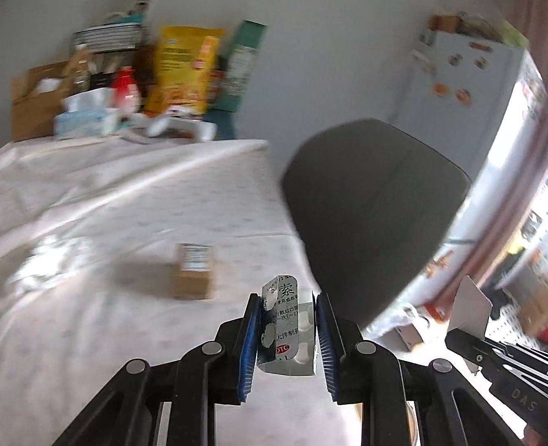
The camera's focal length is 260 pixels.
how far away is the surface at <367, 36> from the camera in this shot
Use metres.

0.799 m or so.

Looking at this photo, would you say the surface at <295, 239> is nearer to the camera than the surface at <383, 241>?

yes

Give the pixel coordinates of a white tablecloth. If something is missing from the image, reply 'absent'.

<101, 203>

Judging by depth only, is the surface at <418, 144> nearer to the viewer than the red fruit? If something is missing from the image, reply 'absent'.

absent

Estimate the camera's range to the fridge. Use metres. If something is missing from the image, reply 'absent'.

I'd estimate 0.658 m.

